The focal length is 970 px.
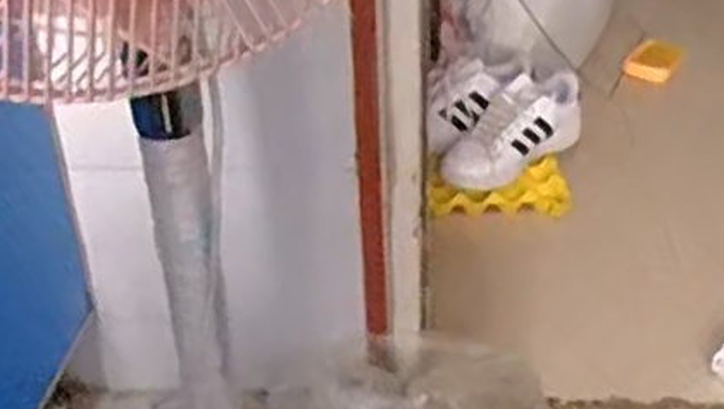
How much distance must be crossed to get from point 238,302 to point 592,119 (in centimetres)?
82.7

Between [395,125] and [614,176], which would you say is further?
[614,176]

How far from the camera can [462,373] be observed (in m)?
1.073

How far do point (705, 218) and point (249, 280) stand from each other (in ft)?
2.779

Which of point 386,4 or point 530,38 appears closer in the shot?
point 386,4

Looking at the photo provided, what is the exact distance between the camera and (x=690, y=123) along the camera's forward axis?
70.73 inches

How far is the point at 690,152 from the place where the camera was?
67.24 inches

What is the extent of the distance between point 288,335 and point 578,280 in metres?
0.478

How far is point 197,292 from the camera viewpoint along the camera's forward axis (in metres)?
0.678

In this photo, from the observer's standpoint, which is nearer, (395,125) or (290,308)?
(395,125)

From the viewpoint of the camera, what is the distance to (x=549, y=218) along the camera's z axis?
4.624 feet

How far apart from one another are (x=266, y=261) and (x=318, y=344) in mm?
131

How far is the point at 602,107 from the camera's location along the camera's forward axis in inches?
67.69

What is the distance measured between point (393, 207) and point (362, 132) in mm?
92

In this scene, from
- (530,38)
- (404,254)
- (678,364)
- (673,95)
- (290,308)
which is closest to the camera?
(404,254)

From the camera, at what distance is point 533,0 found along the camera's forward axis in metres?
1.707

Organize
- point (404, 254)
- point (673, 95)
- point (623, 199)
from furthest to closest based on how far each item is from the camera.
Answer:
point (673, 95)
point (623, 199)
point (404, 254)

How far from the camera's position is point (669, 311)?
1373 mm

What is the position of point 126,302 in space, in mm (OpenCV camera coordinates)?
(-269, 113, 1121)

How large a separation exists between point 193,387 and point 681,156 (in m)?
1.208

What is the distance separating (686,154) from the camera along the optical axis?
5.580 ft

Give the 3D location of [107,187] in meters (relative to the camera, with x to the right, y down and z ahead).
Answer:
(-0.258, -0.017, 0.997)

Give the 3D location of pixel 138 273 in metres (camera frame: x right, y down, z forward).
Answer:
(-0.251, 0.078, 1.104)
